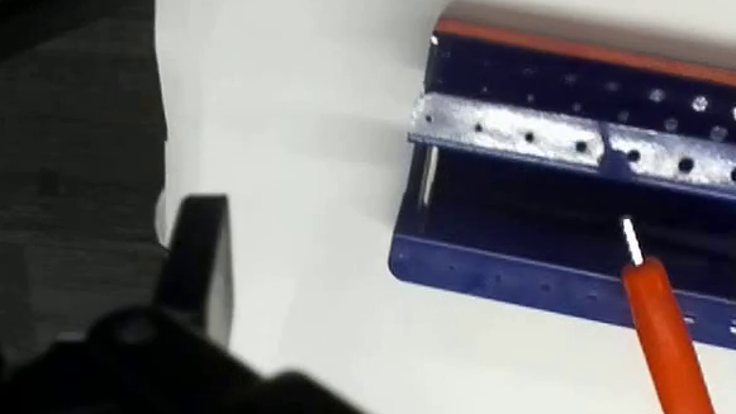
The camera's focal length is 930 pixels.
What depth would a depth sensor at the camera report for point (436, 101)?
a) 24 centimetres b) 42 centimetres c) 13 centimetres
-> b
What depth would a depth sensor at the camera report for point (226, 374)?
a) 6 centimetres b) 10 centimetres
-> b
What depth would a depth sensor at the camera report for point (80, 184)?
a) 95 centimetres b) 56 centimetres c) 33 centimetres d) 162 centimetres
-> d
What depth would a depth sensor at the camera report for point (514, 141)?
a) 42 centimetres b) 20 centimetres
-> a
What depth would a depth sensor at the camera report for point (585, 236)?
a) 22 centimetres b) 45 centimetres c) 11 centimetres
-> b
What depth would a depth sensor at the camera report for point (53, 214)?
a) 531 centimetres b) 243 centimetres c) 165 centimetres d) 359 centimetres
-> c
depth of point (283, 31)
a) 47 centimetres b) 32 centimetres
-> a
